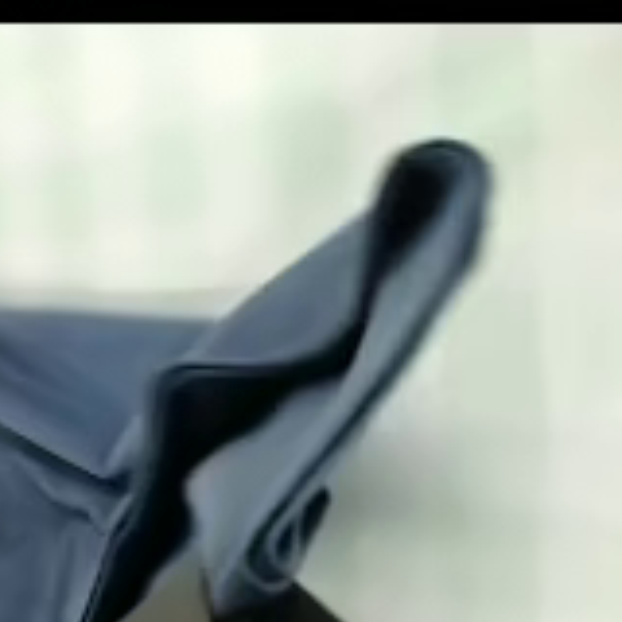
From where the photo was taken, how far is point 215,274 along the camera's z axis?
417mm

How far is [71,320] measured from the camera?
1.528 ft

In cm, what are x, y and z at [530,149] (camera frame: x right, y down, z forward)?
(7.6, -5.6, 33.0)

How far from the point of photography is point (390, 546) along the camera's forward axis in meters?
0.376

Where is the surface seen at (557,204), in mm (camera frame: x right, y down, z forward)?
(85, -37, 327)

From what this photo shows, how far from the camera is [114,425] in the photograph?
1.430 ft

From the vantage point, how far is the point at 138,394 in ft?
1.418

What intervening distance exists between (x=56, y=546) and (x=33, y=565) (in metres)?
0.021

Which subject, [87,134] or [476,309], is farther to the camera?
[87,134]

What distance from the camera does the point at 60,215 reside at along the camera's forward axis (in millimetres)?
475

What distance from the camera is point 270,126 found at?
391 mm

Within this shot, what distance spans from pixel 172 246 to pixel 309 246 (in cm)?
7.9

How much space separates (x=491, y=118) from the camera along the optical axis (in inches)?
13.21

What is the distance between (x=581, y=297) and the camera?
1.068 ft

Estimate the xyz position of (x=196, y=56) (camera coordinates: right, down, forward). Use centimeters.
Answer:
(-5.2, -11.4, 40.8)

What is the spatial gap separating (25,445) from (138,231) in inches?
5.08

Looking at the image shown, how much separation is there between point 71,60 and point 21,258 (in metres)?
0.113

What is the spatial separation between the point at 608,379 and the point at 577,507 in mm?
49

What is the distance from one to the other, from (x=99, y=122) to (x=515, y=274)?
8.96 inches
